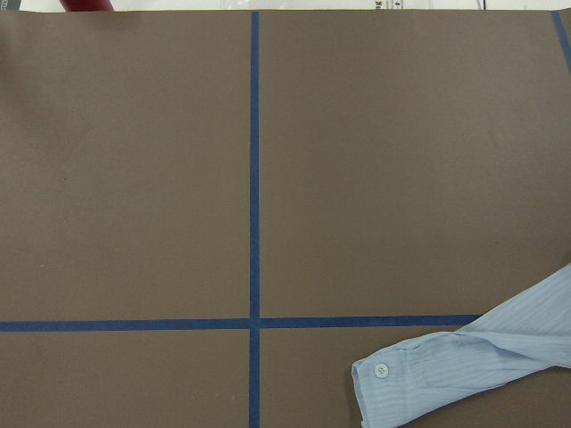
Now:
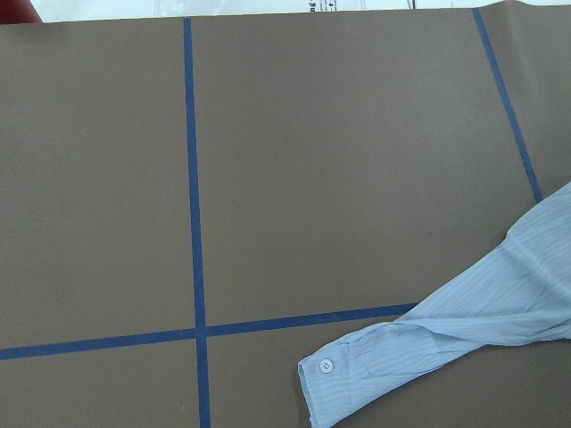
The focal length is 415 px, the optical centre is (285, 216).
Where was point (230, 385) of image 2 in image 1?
[281, 380]
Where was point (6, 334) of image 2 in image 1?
[66, 308]
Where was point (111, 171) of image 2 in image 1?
[175, 157]
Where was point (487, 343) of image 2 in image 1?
[555, 365]
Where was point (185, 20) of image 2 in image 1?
[253, 13]
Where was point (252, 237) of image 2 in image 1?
[310, 232]
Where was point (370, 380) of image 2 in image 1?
[427, 390]
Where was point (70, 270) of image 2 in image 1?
[131, 251]
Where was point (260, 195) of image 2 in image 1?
[322, 191]
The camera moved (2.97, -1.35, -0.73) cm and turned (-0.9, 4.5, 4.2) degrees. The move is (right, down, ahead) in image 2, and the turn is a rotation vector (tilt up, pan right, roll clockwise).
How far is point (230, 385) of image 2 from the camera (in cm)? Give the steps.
Same point in image 1: (281, 380)
Lens distortion: small
With the camera's turn undone = (281, 380) rotated by (0.9, -4.5, -4.2) degrees = (260, 374)
Parallax in x = 260 - 230 = 30 px
Pixels from centre = 260 - 285 = -25 px
Depth = (focal length * move right - pixels from centre * move ahead) / parallax = (415 * 2.97 - (-25) * (-0.73)) / 30 = (1232.55 - 18.25) / 30 = 1214.3 / 30 = 40.5 cm
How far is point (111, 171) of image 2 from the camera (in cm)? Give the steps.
Same point in image 1: (175, 157)
Lens distortion: small
With the camera's turn undone = (175, 157) rotated by (0.9, -4.5, -4.2) degrees = (135, 158)
Parallax in x = 135 - 111 = 24 px
Pixels from centre = 135 - 285 = -150 px
Depth = (focal length * move right - pixels from centre * move ahead) / parallax = (415 * 2.97 - (-150) * (-0.73)) / 24 = (1232.55 - 109.5) / 24 = 1123.05 / 24 = 46.8 cm
